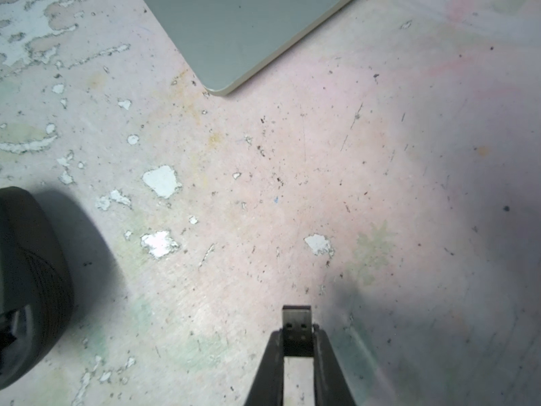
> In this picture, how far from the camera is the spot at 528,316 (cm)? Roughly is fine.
11 centimetres
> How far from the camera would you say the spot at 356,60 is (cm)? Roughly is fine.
14 centimetres
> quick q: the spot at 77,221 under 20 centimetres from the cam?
yes
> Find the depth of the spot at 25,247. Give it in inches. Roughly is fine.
5 inches
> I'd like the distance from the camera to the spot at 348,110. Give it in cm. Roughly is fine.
14 centimetres
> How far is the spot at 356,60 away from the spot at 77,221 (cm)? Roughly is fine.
20 centimetres
